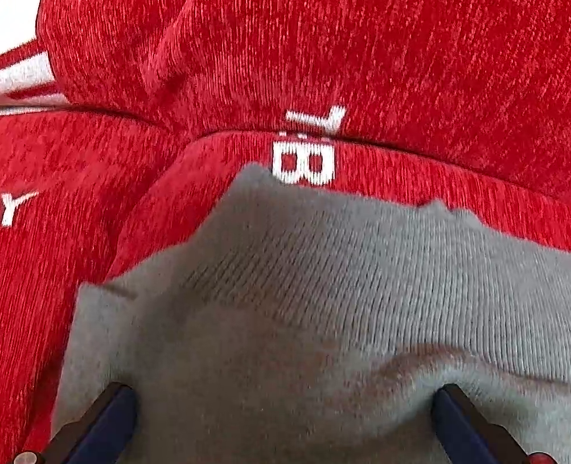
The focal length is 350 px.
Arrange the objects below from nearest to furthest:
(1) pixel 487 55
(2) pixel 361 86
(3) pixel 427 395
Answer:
(3) pixel 427 395, (1) pixel 487 55, (2) pixel 361 86

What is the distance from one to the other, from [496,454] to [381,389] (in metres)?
0.05

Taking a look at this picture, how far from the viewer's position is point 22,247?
15.1 centimetres

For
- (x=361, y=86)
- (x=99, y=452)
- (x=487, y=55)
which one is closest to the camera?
(x=99, y=452)

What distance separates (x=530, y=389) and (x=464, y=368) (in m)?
0.04

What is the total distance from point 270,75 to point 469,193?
12.5 centimetres

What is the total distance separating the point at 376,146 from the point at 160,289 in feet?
0.45

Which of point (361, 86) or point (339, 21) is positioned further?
point (361, 86)

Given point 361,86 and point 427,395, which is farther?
point 361,86

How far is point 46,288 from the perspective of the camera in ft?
0.48

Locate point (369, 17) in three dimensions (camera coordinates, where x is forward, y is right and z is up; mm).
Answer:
(132, 36, 96)

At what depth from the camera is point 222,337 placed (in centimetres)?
11.4

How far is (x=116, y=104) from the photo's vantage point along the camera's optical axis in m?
0.21

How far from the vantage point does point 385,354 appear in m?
0.11

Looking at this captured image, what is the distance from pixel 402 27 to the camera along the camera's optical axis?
0.13 meters

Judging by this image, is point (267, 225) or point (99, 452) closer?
point (99, 452)

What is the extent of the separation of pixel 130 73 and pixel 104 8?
0.05 meters

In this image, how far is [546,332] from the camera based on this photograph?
124mm

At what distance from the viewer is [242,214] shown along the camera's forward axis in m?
0.14

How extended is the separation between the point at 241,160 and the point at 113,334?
0.12 metres

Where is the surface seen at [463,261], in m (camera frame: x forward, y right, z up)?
(0.142, 0.079, -0.011)

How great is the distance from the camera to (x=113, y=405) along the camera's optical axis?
0.09 meters

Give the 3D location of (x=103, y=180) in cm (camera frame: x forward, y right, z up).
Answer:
(19.5, -11.1, 3.5)
